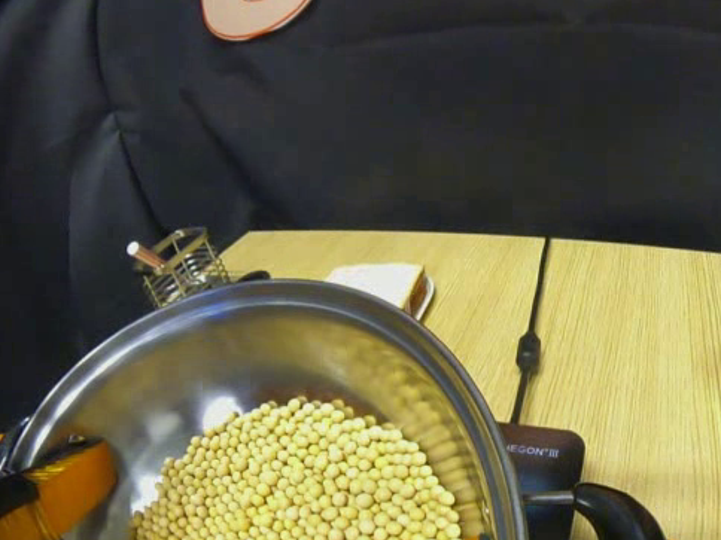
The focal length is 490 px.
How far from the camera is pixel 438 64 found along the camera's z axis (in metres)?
0.523

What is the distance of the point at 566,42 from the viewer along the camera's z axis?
0.452m

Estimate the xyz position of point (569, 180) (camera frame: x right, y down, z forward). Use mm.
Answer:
(249, -133, 544)

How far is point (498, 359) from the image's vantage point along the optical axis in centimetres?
38.6

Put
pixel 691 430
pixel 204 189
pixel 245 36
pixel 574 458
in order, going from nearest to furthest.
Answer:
pixel 574 458 → pixel 691 430 → pixel 245 36 → pixel 204 189

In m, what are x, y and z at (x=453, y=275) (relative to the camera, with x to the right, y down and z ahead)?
(0.104, 0.008, 0.527)

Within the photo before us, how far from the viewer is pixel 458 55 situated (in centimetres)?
50.7

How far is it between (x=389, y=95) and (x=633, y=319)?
422 millimetres

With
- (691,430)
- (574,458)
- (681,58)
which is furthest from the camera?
(681,58)

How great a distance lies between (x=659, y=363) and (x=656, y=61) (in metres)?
0.384

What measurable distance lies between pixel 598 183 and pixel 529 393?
1.109ft

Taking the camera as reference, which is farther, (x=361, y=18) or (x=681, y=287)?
(x=361, y=18)

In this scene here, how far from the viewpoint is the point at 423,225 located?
2.211 feet

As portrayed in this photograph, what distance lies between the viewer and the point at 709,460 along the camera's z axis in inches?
9.09

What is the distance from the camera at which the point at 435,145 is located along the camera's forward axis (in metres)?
0.590

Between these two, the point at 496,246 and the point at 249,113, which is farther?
the point at 249,113

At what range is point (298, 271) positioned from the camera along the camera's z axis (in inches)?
24.88

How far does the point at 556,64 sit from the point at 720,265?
12.96 inches

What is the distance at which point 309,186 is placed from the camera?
716 mm

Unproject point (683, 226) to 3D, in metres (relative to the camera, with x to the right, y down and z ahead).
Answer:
(0.392, -0.076, 0.496)

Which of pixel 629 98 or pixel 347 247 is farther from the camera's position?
pixel 347 247

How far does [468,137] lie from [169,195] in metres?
0.574

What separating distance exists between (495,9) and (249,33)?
35.5 centimetres
